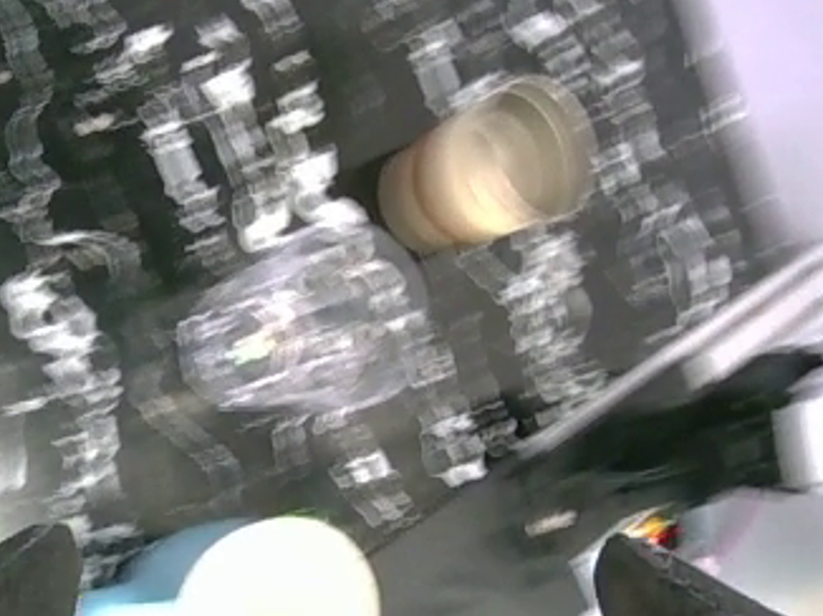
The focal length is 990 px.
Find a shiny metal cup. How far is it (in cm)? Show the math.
Location: (491, 165)
Opposite edges: (452, 115), (525, 228)
Span in the image = √((525 − 452)² + (228 − 115)²) = 135 px
Physical span ≈ 7.1 cm
Depth = focal length × physical span / span in the image = 990 × 7.1 / 135 = 52.1 cm
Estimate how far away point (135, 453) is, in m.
0.473
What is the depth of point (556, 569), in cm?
61.7
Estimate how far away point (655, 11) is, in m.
0.724
